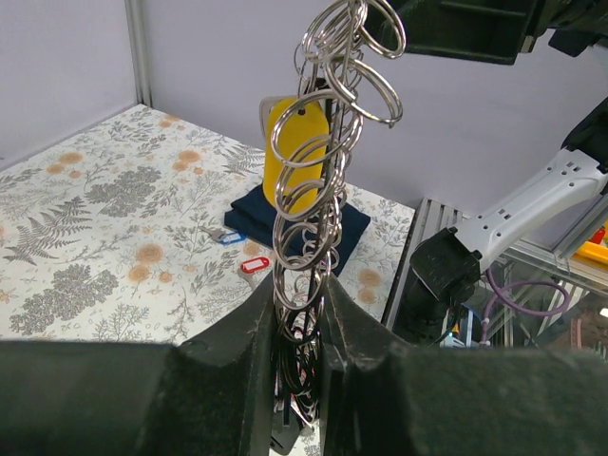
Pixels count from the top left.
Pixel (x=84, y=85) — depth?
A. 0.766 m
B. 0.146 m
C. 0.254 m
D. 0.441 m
A.
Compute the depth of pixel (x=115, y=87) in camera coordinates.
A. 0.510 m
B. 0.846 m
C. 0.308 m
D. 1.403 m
B.
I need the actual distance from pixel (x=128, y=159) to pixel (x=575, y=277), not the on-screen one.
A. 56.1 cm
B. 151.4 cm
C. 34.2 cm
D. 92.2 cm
D.
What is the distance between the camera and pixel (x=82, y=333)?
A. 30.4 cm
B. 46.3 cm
B.
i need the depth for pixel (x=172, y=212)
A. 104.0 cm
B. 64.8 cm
B.
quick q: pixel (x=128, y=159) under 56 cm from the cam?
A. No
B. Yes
A.
